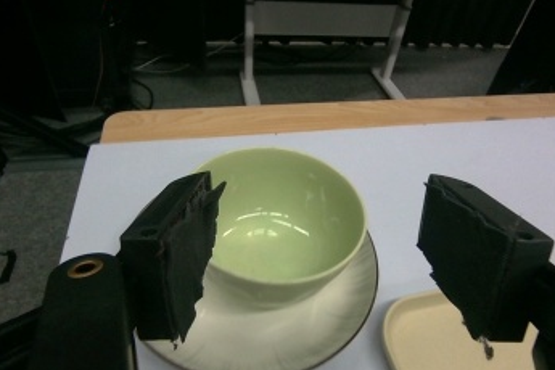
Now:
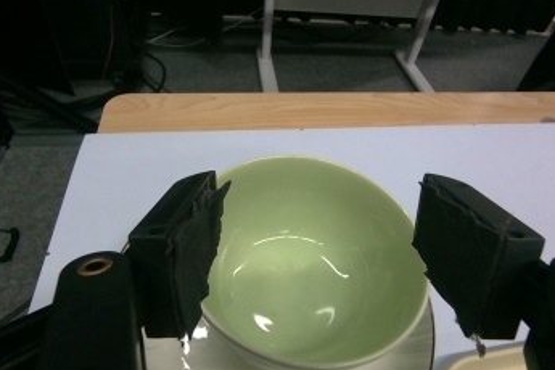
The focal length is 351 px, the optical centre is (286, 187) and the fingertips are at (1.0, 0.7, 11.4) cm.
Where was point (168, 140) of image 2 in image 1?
[162, 147]
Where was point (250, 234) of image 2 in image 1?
[230, 211]
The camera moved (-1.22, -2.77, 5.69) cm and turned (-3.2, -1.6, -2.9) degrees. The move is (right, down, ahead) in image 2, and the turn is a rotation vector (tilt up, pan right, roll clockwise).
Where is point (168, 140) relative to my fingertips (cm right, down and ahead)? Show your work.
Match in image 1: (162, 147)
Lens distortion: small
Without the rotation = (162, 147) rotated by (3.2, 1.6, 2.9) degrees = (175, 121)
Shift in y = 121 - 140 = -19 px
Pixels from centre = 121 - 187 = -66 px
Depth = (focal length * move down - pixels from centre * move ahead) / shift = (351 * (-2.77) - (-66) * 5.69) / (-19) = (-972.27 - (-375.54)) / (-19) = -596.73 / (-19) = 31.4 cm
Right of the camera = (x - centre x) * depth / focal length = (168 - 286) * 31.4 / 351 = -10.6 cm
Down from the camera = (y - centre y) * depth / focal length = (140 - 187) * 31.4 / 351 = -4.2 cm
Offset = (right, down, depth) - fingertips = (-10.6, -4.2, 31.4) - (1.0, 0.7, 11.4) = (-11.6, -4.9, 20.0) cm
If I closed now, would that point be between the fingertips? no
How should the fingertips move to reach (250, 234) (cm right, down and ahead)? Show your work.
Match in image 1: (230, 211)
Lens distortion: small
Without the rotation = (230, 211) rotated by (3.2, 1.6, 2.9) degrees = (239, 189)
Shift in y = 189 - 234 = -45 px
Pixels from centre = 189 - 187 = 2 px
Depth = (focal length * move down - pixels from centre * move ahead) / shift = (351 * (-2.77) - 2 * 5.69) / (-45) = (-972.27 - 11.38) / (-45) = -983.65 / (-45) = 21.9 cm
Right of the camera = (x - centre x) * depth / focal length = (250 - 286) * 21.9 / 351 = -2.2 cm
Down from the camera = (y - centre y) * depth / focal length = (234 - 187) * 21.9 / 351 = 2.9 cm
Offset = (right, down, depth) - fingertips = (-2.2, 2.9, 21.9) - (1.0, 0.7, 11.4) = (-3.2, 2.2, 10.5) cm
If I closed now, would that point be between the fingertips? no
